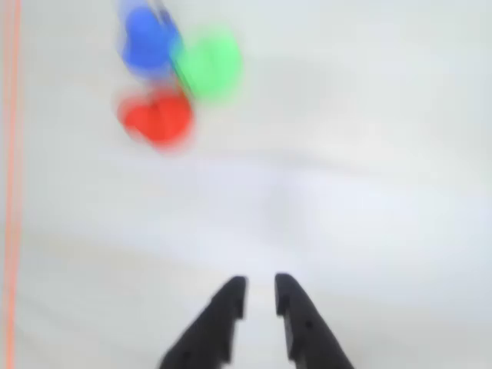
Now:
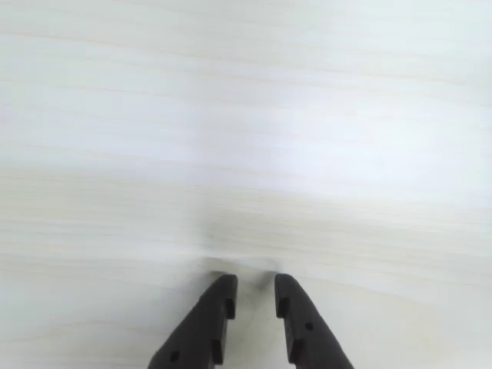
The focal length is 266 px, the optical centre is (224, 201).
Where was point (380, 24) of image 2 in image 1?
[429, 261]
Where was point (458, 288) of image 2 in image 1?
out of view
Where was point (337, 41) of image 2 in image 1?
[404, 269]
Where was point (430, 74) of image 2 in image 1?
[459, 289]
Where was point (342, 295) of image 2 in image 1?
out of view
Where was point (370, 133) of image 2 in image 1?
[425, 320]
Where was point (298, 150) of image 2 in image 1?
[384, 326]
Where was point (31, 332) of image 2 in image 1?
out of view
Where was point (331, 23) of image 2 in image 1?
[400, 259]
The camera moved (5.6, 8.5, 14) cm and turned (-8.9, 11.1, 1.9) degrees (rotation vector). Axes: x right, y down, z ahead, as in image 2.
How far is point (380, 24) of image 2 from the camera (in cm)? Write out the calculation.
In image 1: (429, 261)
Lens distortion: small
Corrected for the turn = (429, 261) rotated by (8.9, -11.1, -1.9) degrees = (355, 209)
Disparity in y = 209 - 24 = 185 px
Pixels from centre = 209 - 201 = 8 px
Depth = (focal length · move down - pixels from centre · move ahead) / disparity = (266 · 8.5 - 8 · 14) / 185 = (2261 - 112) / 185 = 2149 / 185 = 11.6 cm
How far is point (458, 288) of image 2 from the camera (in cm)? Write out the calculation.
In image 1: out of view, so can't triangulate
Depth by eye ≈ 12.2 cm
